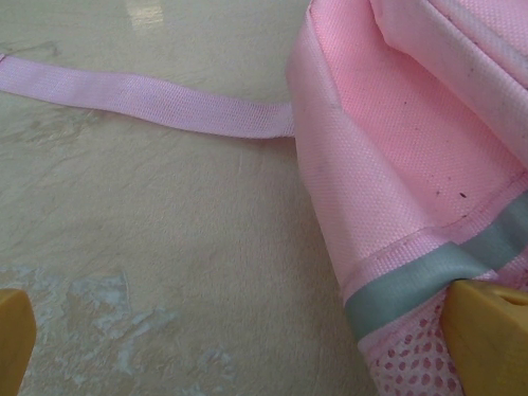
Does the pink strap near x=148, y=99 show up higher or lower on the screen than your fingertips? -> higher
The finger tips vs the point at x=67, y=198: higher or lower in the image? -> lower
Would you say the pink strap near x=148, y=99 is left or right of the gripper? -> left
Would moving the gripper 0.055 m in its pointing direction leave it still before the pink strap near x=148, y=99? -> yes
